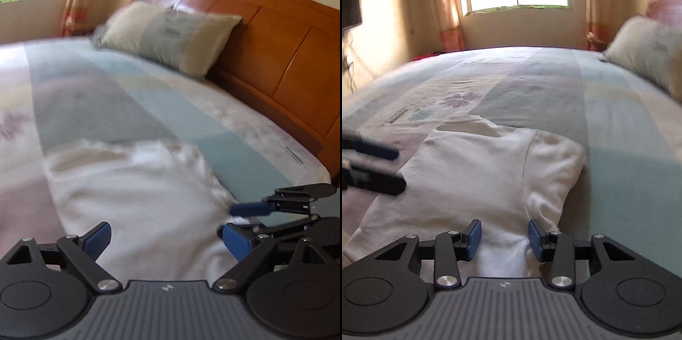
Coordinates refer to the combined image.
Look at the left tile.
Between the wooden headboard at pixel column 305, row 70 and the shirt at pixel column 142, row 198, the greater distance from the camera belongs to the wooden headboard.
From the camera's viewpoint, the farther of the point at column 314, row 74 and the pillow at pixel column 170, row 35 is the pillow at pixel column 170, row 35.
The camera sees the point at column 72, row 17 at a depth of 1554 mm.
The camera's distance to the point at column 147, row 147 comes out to 299 mm.
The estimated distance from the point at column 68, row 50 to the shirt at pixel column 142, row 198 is 983 mm.
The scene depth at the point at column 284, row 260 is 76 mm.
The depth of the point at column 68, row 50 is 792 mm.
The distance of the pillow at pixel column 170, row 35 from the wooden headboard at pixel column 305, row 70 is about 569 mm.
